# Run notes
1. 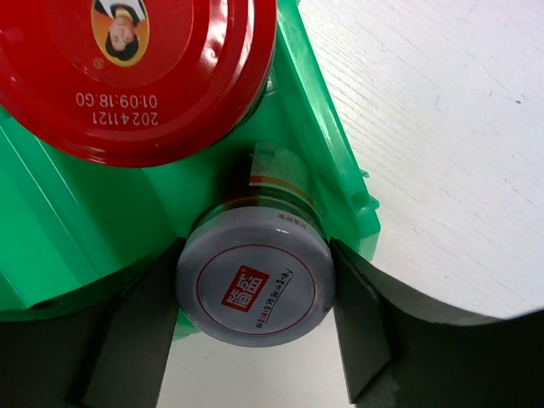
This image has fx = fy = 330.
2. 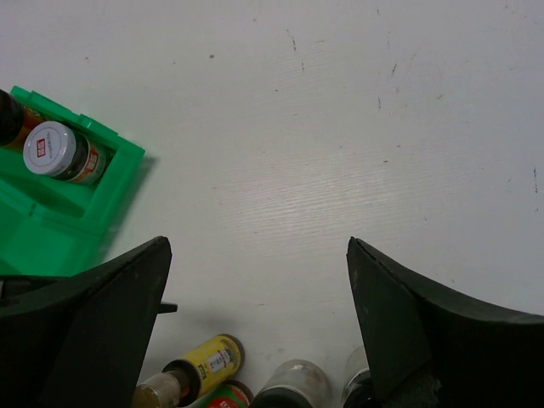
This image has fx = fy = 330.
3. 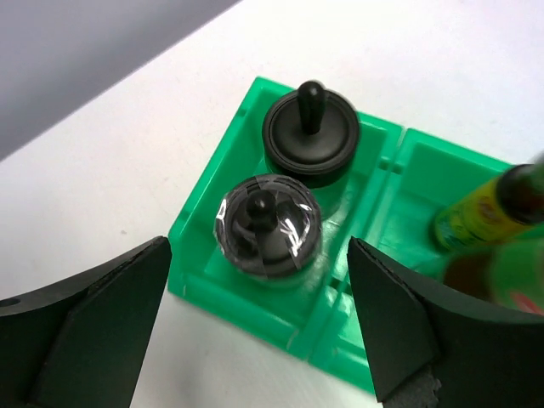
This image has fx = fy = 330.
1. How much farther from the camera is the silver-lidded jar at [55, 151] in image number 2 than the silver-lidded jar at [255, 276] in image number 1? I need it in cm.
24.3
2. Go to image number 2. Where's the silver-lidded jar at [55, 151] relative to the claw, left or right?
left
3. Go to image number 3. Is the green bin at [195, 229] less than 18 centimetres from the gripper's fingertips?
Yes.
